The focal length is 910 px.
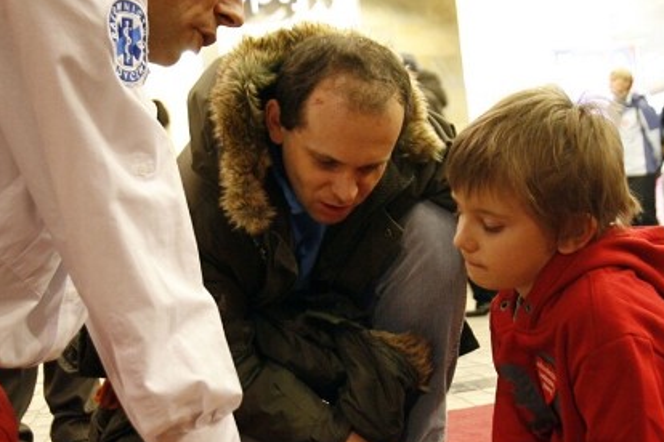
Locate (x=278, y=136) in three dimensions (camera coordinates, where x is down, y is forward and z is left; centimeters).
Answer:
(-15, 163, 9)

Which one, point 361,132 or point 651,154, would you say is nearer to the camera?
point 361,132

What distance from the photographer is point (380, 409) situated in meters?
1.63

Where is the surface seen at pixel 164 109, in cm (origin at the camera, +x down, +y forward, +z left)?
(-44, 371, 67)

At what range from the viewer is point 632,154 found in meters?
7.11

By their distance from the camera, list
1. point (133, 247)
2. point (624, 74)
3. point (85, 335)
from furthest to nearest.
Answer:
point (624, 74)
point (85, 335)
point (133, 247)

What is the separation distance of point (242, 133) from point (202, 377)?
2.41ft

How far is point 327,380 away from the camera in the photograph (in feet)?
5.47

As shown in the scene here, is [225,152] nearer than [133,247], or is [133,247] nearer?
[133,247]

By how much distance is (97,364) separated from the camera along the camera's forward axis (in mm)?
1721

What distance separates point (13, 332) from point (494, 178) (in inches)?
24.4

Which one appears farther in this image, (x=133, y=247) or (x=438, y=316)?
(x=438, y=316)

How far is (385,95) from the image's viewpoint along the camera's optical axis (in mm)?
1513

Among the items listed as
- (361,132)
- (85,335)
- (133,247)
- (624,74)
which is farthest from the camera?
(624,74)

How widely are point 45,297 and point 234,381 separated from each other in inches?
11.9

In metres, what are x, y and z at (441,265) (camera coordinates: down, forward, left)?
(0.08, 1.72, -0.21)

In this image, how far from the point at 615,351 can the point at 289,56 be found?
2.78ft

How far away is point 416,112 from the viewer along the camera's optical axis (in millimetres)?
1734

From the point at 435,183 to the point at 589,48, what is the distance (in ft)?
30.3

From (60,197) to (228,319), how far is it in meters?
0.77

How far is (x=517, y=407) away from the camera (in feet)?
4.16

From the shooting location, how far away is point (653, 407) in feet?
3.34

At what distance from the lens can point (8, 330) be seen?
40.7 inches
